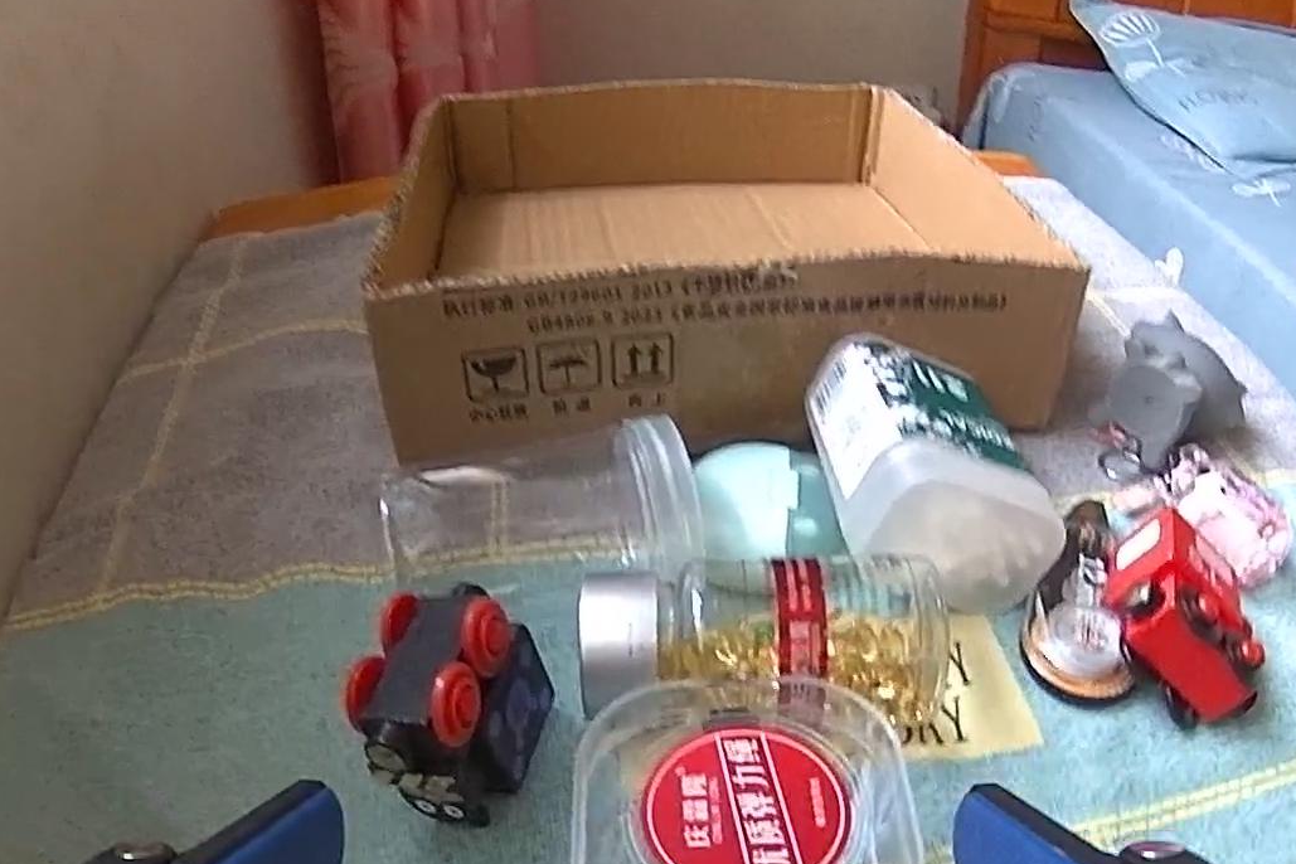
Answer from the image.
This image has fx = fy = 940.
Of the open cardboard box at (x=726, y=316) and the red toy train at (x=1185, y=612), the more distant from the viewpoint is the open cardboard box.
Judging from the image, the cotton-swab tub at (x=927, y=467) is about 4.0 inches long.
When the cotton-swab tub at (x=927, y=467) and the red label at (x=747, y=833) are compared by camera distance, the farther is the cotton-swab tub.
